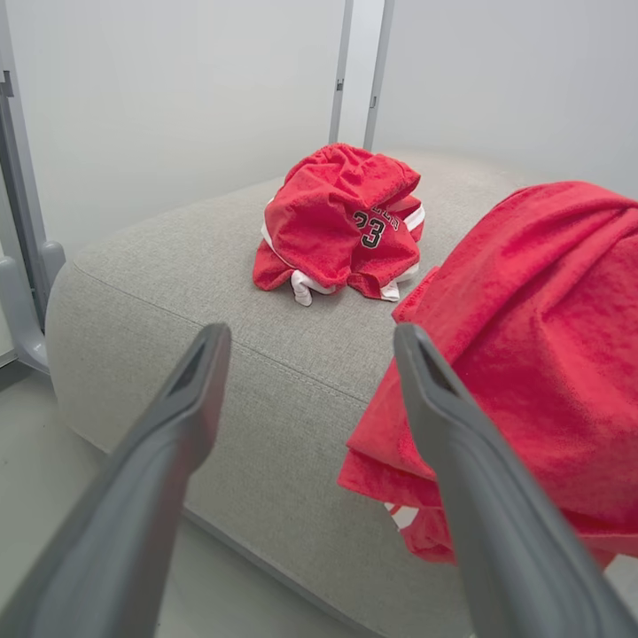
If only the right half of the picture were kept, would the red cloth near (564, 302) be cropped out?
Answer:
no
Suppose the red cloth near (564, 302) gets bumped leftward in the photo. Does that move it toward the centre?
Answer:
yes
